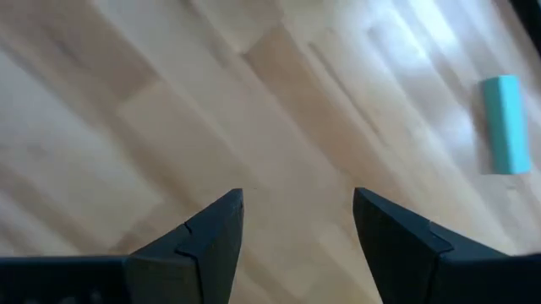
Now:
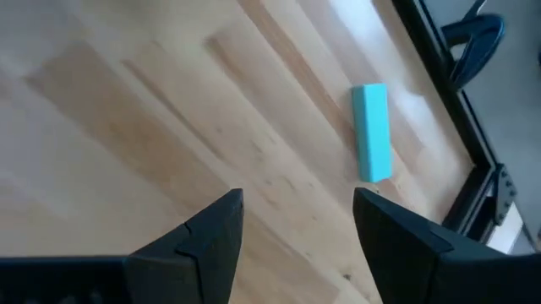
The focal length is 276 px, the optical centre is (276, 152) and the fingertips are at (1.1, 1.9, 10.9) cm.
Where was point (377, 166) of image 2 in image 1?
[518, 157]
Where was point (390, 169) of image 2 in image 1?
[530, 159]
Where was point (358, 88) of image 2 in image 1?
[491, 78]
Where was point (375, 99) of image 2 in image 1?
[511, 88]
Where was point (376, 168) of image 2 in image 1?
[517, 159]
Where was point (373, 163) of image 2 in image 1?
[515, 153]
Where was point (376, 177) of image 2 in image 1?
[518, 169]
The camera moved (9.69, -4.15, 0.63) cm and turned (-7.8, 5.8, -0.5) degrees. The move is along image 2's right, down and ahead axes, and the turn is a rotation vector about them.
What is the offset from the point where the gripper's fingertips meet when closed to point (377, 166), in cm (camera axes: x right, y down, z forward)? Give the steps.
Match in image 1: (518, 157)
Lens distortion: small
Corrected for the turn = (518, 157) rotated by (7.8, -5.8, 0.5) degrees = (474, 122)
Shift in x = 474 - 377 = 97 px
Pixels from centre = 474 - 276 = 198 px
Depth = (focal length × move right - pixels from centre × move ahead) / shift = (276 × 9.69 - 198 × 0.63) / 97 = (2674.44 - 124.74) / 97 = 2549.7 / 97 = 26.3 cm
Right of the camera = (x - centre x) × depth / focal length = (377 - 276) × 26.3 / 276 = 9.6 cm
Down from the camera = (y - centre y) × depth / focal length = (166 - 152) × 26.3 / 276 = 1.3 cm
From the fingertips = (right, down, depth) - fingertips = (9.6, 1.3, 26.3) - (1.1, 1.9, 10.9) = (8.5, -0.6, 15.4) cm
If I closed now, would that point be between the fingertips? no
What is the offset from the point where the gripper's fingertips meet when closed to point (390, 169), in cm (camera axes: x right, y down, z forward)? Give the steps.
Match in image 1: (530, 159)
Lens distortion: small
Corrected for the turn = (530, 159) rotated by (7.8, -5.8, 0.5) degrees = (484, 124)
Shift in x = 484 - 390 = 94 px
Pixels from centre = 484 - 276 = 208 px
Depth = (focal length × move right - pixels from centre × move ahead) / shift = (276 × 9.69 - 208 × 0.63) / 94 = (2674.44 - 131.04) / 94 = 2543.4 / 94 = 27.1 cm
Right of the camera = (x - centre x) × depth / focal length = (390 - 276) × 27.1 / 276 = 11.2 cm
Down from the camera = (y - centre y) × depth / focal length = (169 - 152) × 27.1 / 276 = 1.7 cm
From the fingertips = (right, down, depth) - fingertips = (11.2, 1.7, 27.1) - (1.1, 1.9, 10.9) = (10.1, -0.2, 16.2) cm
If I closed now, would that point be between the fingertips? no
